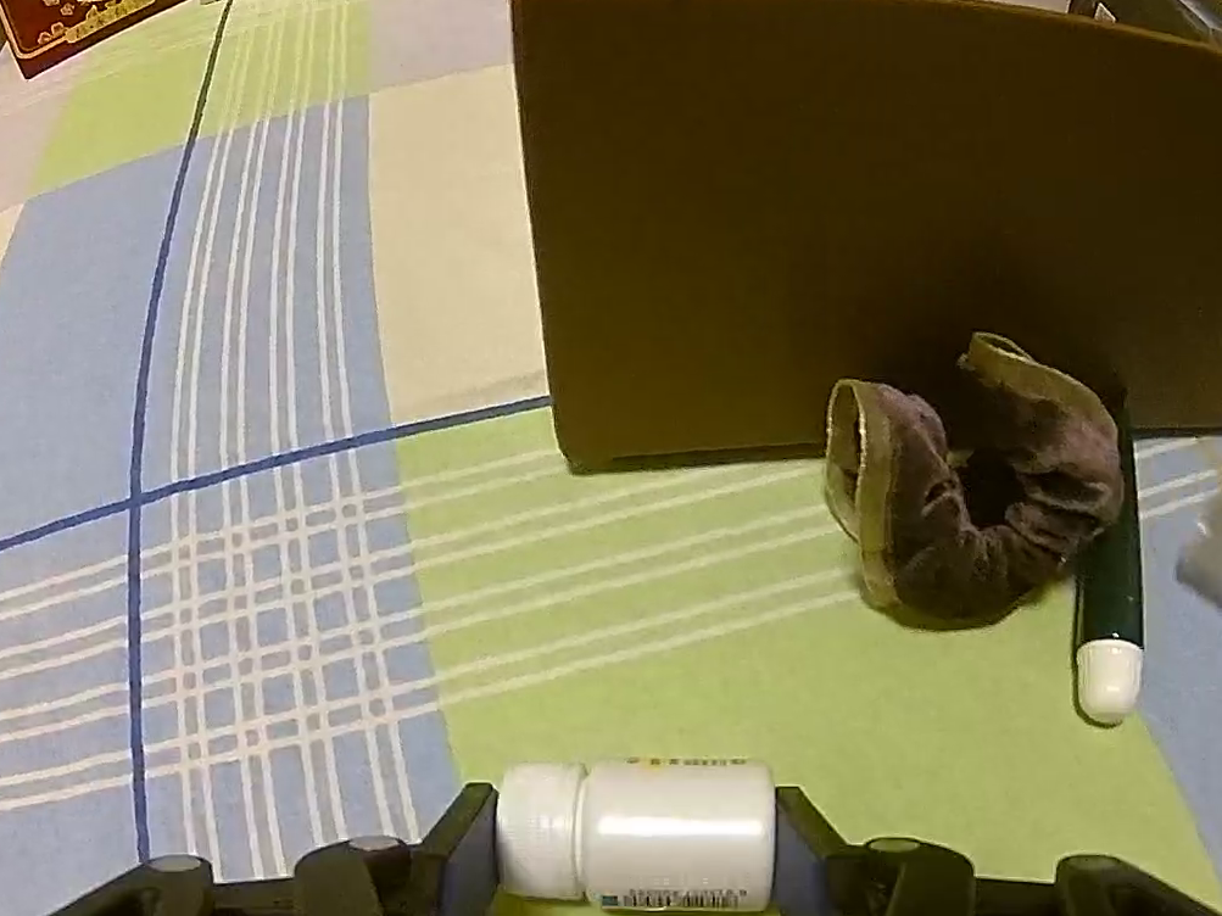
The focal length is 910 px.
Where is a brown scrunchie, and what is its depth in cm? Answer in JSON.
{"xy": [959, 528], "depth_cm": 18.2}
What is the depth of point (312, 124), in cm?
29.2
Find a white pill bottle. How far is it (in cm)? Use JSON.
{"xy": [621, 834], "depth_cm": 13.9}
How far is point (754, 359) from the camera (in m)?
0.19
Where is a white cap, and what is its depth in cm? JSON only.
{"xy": [540, 791], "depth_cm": 14.4}
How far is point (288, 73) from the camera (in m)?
0.31
